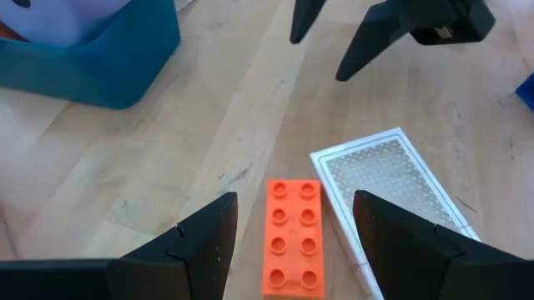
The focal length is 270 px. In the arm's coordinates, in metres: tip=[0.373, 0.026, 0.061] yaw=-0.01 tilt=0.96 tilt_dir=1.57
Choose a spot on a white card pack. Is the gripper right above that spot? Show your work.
White card pack: at (388, 192)
Spot straight below the gripper: (289, 232)
Offset right in the picture ≈ 0.059 m
Offset up in the picture ≈ 0.024 m
Picture right, in the arm's axes = (cos(yaw), sin(yaw)) = (cos(-0.01), sin(-0.01)) = (1.000, -0.010)
Picture up, in the arm's axes = (-sin(yaw), cos(yaw)) = (0.010, 1.000)
Move = offset right × picture right + offset up × picture up = 0.059 × (1.000, -0.010) + 0.024 × (0.010, 1.000) = (0.059, 0.023) m
New position = tip + move = (0.373, 0.026) + (0.059, 0.023) = (0.432, 0.049) m
Distance to move = √(0.059² + 0.023²) = 0.063 m
Lined up (within 0.02 m)? 0.063 ≥ 0.02, so no
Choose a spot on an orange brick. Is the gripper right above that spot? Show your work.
Orange brick: at (294, 237)
Spot straight below the gripper: (289, 232)
Offset right in the picture ≈ 0.002 m
Offset up in the picture ≈ -0.003 m
Picture right, in the arm's axes = (cos(yaw), sin(yaw)) = (cos(-0.01), sin(-0.01)) = (1.000, -0.010)
Picture up, in the arm's axes = (-sin(yaw), cos(yaw)) = (0.010, 1.000)
Move = offset right × picture right + offset up × picture up = 0.002 × (1.000, -0.010) + (-0.003) × (0.010, 1.000) = (0.002, -0.003) m
New position = tip + move = (0.373, 0.026) + (0.002, -0.003) = (0.375, 0.023) m
Distance to move = √(0.002² + (-0.003)²) = 0.004 m
Lined up (within 0.02 m)? 0.004 < 0.02, so yes
